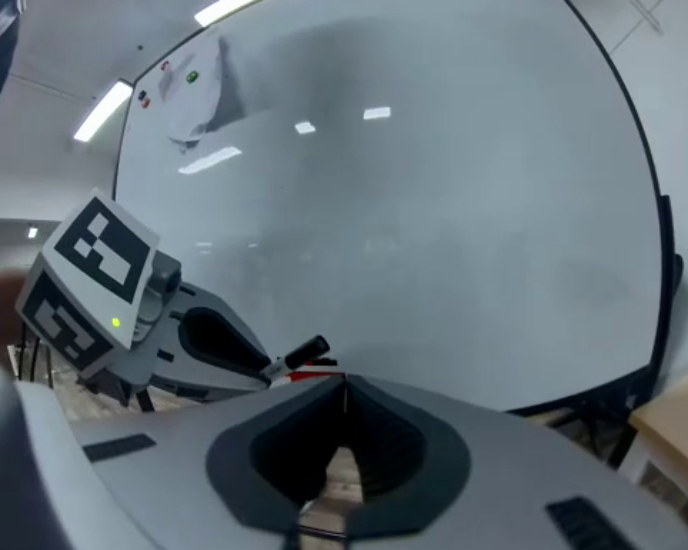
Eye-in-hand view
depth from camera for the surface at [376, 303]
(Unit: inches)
~10.6in
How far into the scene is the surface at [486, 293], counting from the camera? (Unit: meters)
~0.239m
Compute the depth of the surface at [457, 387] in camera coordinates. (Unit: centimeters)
~25.3cm
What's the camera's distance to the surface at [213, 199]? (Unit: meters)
~0.314m
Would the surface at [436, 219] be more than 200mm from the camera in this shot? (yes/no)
yes
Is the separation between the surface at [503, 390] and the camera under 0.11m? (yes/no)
no
